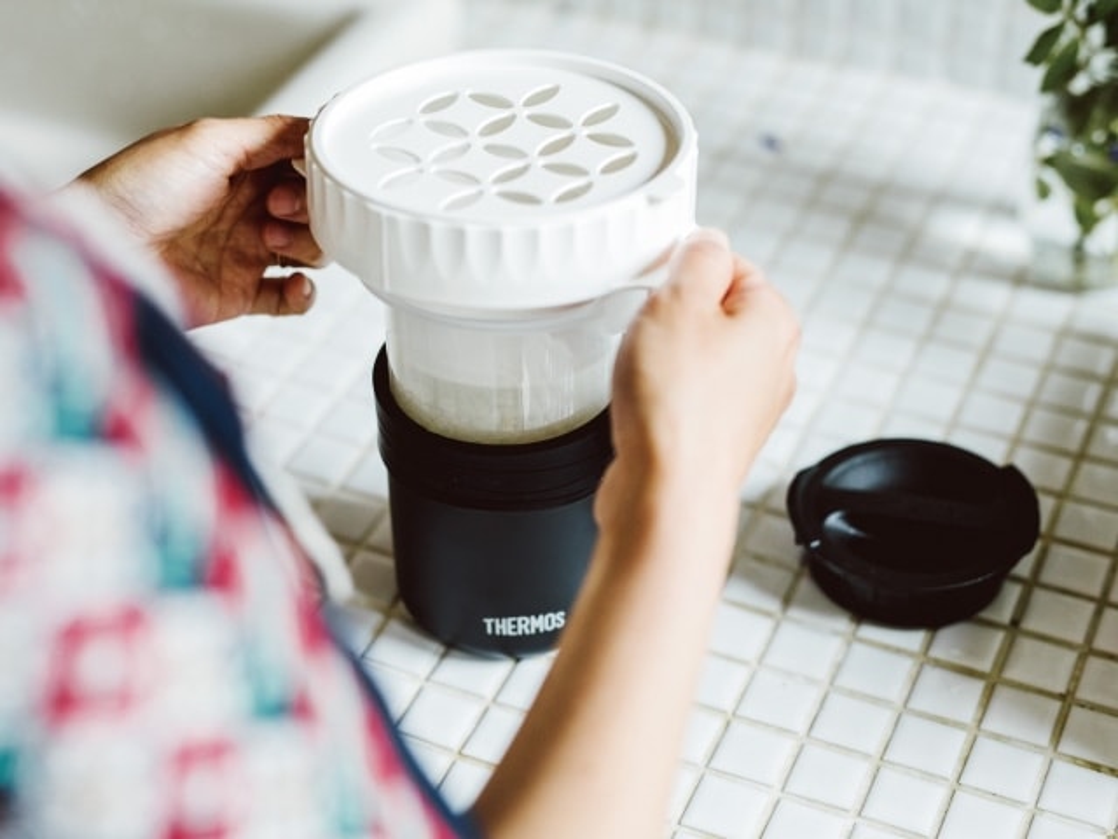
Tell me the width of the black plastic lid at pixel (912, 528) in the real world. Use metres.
The black plastic lid at pixel (912, 528) is roughly 0.100 m across.
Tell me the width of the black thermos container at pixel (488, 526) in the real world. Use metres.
The black thermos container at pixel (488, 526) is roughly 0.093 m across.
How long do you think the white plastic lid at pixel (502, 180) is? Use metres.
Along its longest axis, the white plastic lid at pixel (502, 180) measures 0.132 m.
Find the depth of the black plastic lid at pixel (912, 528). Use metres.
Relative to the camera, the black plastic lid at pixel (912, 528) sits at a depth of 0.990 m.
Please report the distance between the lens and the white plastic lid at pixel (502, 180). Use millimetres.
Looking through the camera, the white plastic lid at pixel (502, 180) is about 828 mm away.
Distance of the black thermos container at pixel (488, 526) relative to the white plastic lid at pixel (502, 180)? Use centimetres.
The black thermos container at pixel (488, 526) lies at a distance from the white plastic lid at pixel (502, 180) of about 14.4 cm.
